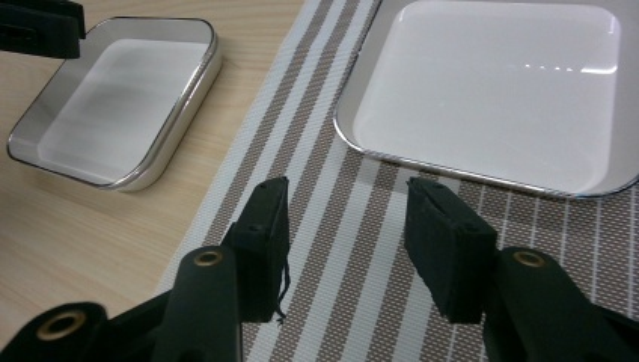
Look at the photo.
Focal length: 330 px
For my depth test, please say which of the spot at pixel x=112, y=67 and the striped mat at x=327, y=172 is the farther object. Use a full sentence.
Between the spot at pixel x=112, y=67 and the striped mat at x=327, y=172, the object deeper in the scene is the spot at pixel x=112, y=67.
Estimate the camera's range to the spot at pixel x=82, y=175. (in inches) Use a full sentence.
The depth of the spot at pixel x=82, y=175 is 9.7 in.
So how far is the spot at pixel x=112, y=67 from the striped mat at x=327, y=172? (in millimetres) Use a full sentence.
distance from the spot at pixel x=112, y=67 to the striped mat at x=327, y=172 is roughly 241 mm
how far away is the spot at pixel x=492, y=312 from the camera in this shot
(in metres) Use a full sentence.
From the lens, the spot at pixel x=492, y=312 is about 0.066 m away.
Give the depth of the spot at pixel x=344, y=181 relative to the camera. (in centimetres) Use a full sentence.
The spot at pixel x=344, y=181 is at a depth of 19.6 cm.
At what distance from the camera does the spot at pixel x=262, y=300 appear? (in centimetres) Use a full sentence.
The spot at pixel x=262, y=300 appears at a camera distance of 7.4 cm.
